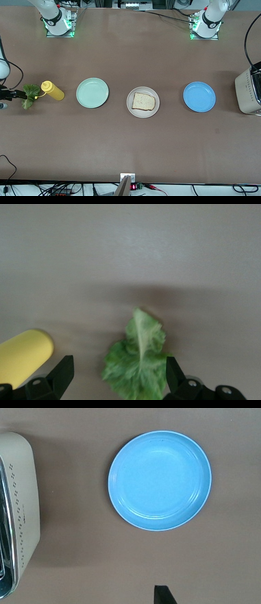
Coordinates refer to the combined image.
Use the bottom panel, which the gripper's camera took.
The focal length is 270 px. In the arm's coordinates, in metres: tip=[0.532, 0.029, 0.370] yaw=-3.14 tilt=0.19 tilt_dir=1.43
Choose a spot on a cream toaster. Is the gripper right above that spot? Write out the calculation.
Cream toaster: at (20, 512)
Spot straight below the gripper: (93, 469)
Error right in the picture ≈ -0.111 m
Error up in the picture ≈ -0.038 m
Picture right, in the arm's axes = (cos(yaw), sin(yaw)) = (cos(-3.14), sin(-3.14)) = (-1.000, -0.002)
Picture up, in the arm's axes = (-sin(yaw), cos(yaw)) = (0.002, -1.000)
Move = error right · picture right + error up · picture up = -0.111 · (-1.000, -0.002) + (-0.038) · (0.002, -1.000) = (0.111, 0.038) m
New position = tip + move = (0.532, 0.029) + (0.111, 0.038) = (0.643, 0.067) m
Length of the move = √(0.111² + 0.038²) = 0.117 m
Lined up (within 0.02 m)? 0.117 ≥ 0.02, so no
